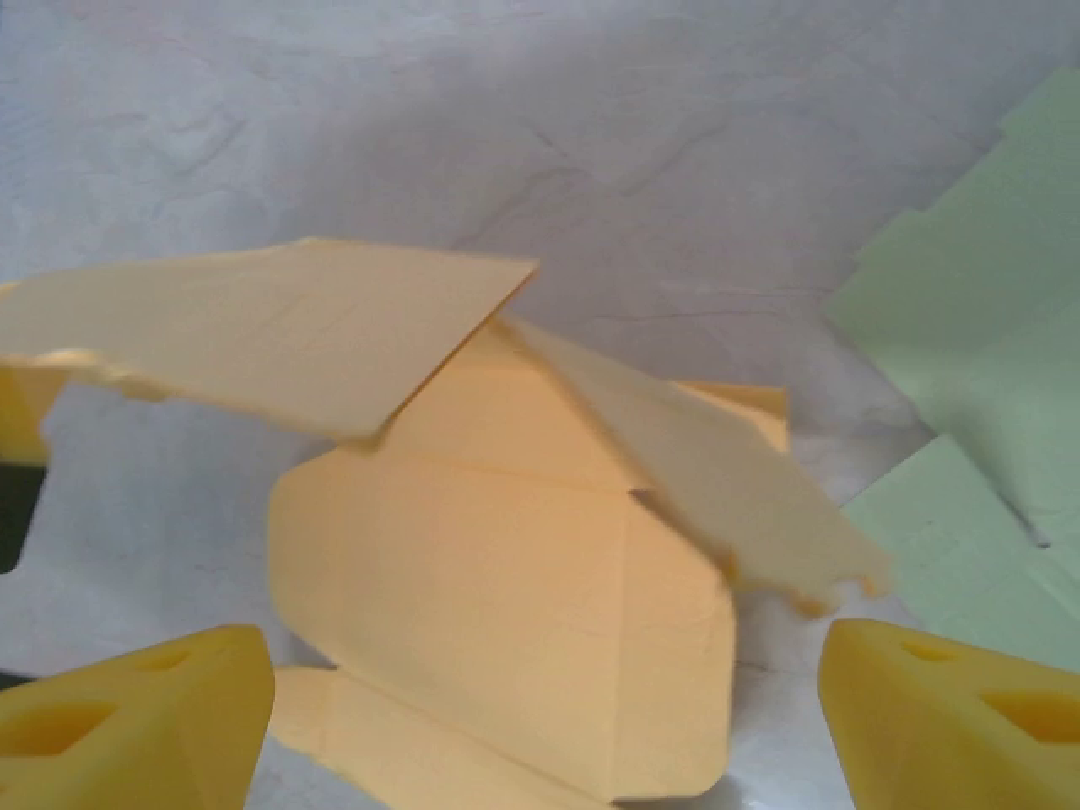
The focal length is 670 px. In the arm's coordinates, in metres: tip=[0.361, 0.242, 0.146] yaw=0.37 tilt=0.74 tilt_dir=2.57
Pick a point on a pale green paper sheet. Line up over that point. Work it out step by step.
Pale green paper sheet: pixel (981, 586)
Spot straight below the gripper: (744, 559)
Error right in the image ≈ 0.062 m
Error up in the image ≈ -0.005 m
Image right, in the arm's axes = (cos(yaw), sin(yaw)) = (cos(0.37), sin(0.37)) = (0.932, 0.362)
Image up, in the arm's axes = (-sin(yaw), cos(yaw)) = (-0.362, 0.932)
Move = error right * image right + error up * image up = 0.062 * (0.932, 0.362) + (-0.005) * (-0.362, 0.932) = (0.060, 0.018) m
Goal = tip + move = (0.361, 0.242) + (0.060, 0.018) = (0.421, 0.260) m
Distance to move = sqrt(0.060^2 + 0.018^2) = 0.063 m
Lined up already (within 0.02 m)? 0.063 >= 0.02, so no
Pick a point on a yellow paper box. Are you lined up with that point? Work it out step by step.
Yellow paper box: pixel (527, 523)
Spot straight below the gripper: (744, 559)
Error right in the image ≈ -0.074 m
Error up in the image ≈ 0.011 m
Image right, in the arm's axes = (cos(yaw), sin(yaw)) = (cos(0.37), sin(0.37)) = (0.932, 0.362)
Image up, in the arm's axes = (-sin(yaw), cos(yaw)) = (-0.362, 0.932)
Move = error right * image right + error up * image up = -0.074 * (0.932, 0.362) + 0.011 * (-0.362, 0.932) = (-0.073, -0.017) m
Goal = tip + move = (0.361, 0.242) + (-0.073, -0.017) = (0.288, 0.225) m
Distance to move = sqrt((-0.073)^2 + (-0.017)^2) = 0.075 m
Lined up (within 0.02 m)? 0.075 >= 0.02, so no
